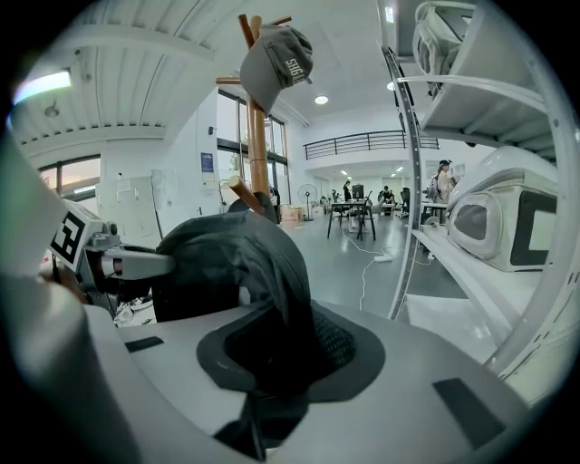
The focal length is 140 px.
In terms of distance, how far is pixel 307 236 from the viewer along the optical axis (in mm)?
3139

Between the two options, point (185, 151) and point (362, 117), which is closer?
point (185, 151)

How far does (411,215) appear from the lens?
0.45 metres

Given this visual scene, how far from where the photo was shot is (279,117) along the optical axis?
458.4 cm

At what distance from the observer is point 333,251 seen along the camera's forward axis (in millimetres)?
2223

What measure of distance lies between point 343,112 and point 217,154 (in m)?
5.11

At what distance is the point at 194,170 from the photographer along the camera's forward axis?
242.4cm

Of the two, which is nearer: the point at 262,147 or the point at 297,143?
the point at 262,147

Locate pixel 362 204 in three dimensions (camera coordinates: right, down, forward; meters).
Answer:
(1.481, -0.606, 2.616)

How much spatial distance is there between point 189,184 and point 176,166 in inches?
18.37

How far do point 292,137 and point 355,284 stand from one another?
5.96 m

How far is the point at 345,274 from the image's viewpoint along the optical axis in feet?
5.05

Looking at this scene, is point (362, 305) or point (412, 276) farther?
point (412, 276)

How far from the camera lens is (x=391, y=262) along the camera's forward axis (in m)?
1.60

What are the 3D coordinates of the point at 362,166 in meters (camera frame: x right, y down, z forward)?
(2.821, -2.691, 4.796)

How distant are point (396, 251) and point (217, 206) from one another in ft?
12.33

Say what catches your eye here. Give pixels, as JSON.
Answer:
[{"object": "grey cap", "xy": [276, 59]}, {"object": "bag", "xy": [227, 259]}]

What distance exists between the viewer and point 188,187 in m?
2.35
